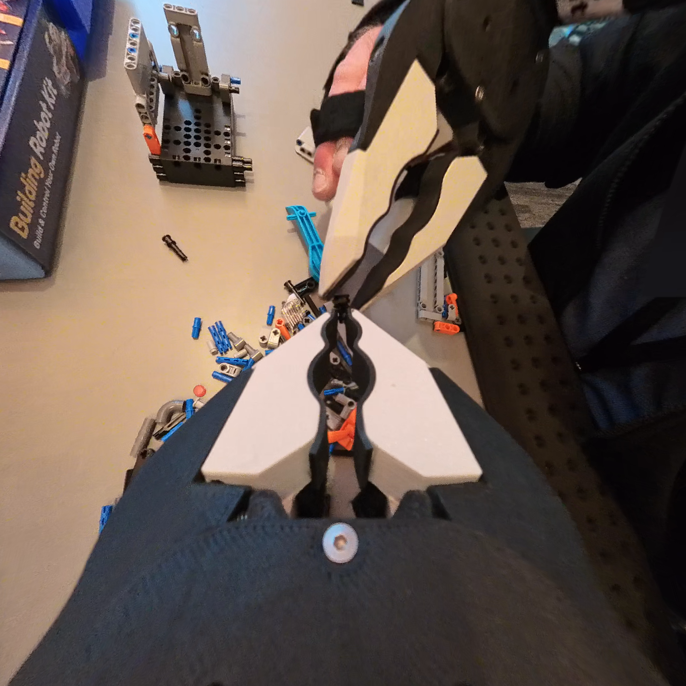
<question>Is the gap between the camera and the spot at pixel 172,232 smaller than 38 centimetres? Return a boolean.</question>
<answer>True</answer>
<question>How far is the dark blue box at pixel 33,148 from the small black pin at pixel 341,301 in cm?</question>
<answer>24.9 centimetres.</answer>
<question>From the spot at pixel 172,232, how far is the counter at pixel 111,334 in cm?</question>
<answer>9.7 centimetres.</answer>
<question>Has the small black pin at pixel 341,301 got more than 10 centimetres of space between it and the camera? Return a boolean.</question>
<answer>True</answer>
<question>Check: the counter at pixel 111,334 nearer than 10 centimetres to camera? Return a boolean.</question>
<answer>False</answer>
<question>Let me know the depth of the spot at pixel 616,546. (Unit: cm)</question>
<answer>22.1 centimetres.</answer>
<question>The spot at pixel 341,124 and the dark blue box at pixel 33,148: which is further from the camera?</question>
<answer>The dark blue box at pixel 33,148.</answer>
